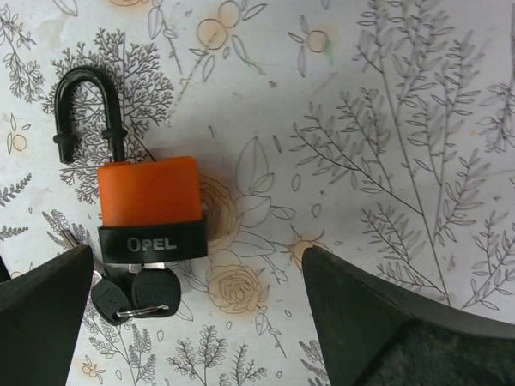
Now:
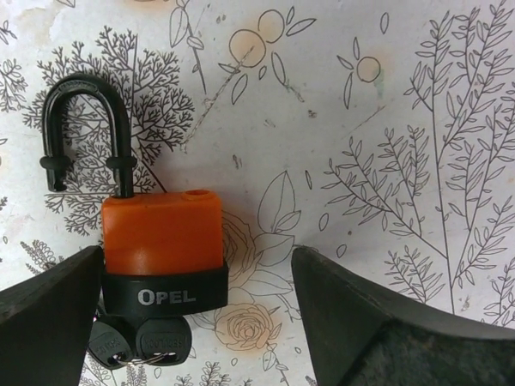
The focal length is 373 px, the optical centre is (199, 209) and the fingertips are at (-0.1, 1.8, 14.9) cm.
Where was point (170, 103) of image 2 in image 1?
[153, 85]
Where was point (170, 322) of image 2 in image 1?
[159, 273]
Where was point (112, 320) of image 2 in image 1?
[114, 277]
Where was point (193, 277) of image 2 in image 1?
[173, 227]
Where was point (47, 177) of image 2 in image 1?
[59, 151]
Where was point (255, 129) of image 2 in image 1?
[225, 101]
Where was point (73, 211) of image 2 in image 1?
[82, 182]
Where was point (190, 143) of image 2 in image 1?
[172, 118]
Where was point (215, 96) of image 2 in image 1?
[189, 76]
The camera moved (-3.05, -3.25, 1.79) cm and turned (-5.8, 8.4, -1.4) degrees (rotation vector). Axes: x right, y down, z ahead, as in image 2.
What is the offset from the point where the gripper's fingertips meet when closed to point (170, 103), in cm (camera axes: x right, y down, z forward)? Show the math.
Match in image 1: (153, 85)
Lens distortion: small
Corrected for the turn = (153, 85) rotated by (5.8, -8.4, 1.4) degrees = (97, 35)
Parallax in x = 97 - 170 = -73 px
Pixels from centre = 97 - 199 = -102 px
Depth = (focal length × move right - pixels from centre × move ahead) / parallax = (373 × (-3.05) - (-102) × 1.79) / (-73) = (-1137.65 - (-182.58)) / (-73) = -955.07 / (-73) = 13.1 cm
Right of the camera = (x - centre x) × depth / focal length = (170 - 199) × 13.1 / 373 = -1.0 cm
Down from the camera = (y - centre y) × depth / focal length = (103 - 209) × 13.1 / 373 = -3.7 cm
Offset = (right, down, depth) - fingertips = (-1.0, -3.7, 13.1) - (-0.1, 1.8, 14.9) = (-0.9, -5.5, -1.8) cm
Between the fingers? no
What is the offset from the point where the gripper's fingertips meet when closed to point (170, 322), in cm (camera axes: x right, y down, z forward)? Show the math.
Match in image 1: (159, 273)
Lens distortion: small
Corrected for the turn = (159, 273) rotated by (5.8, -8.4, 1.4) degrees = (102, 234)
Parallax in y = 234 - 322 = -88 px
Pixels from centre = 234 - 209 = 25 px
Depth = (focal length × move down - pixels from centre × move ahead) / parallax = (373 × (-3.25) - 25 × 1.79) / (-88) = (-1212.25 - 44.75) / (-88) = -1257 / (-88) = 14.3 cm
Right of the camera = (x - centre x) × depth / focal length = (170 - 199) × 14.3 / 373 = -1.1 cm
Down from the camera = (y - centre y) × depth / focal length = (322 - 209) × 14.3 / 373 = 4.3 cm
Offset = (right, down, depth) - fingertips = (-1.1, 4.3, 14.3) - (-0.1, 1.8, 14.9) = (-1.0, 2.5, -0.6) cm
Between the fingers? maybe
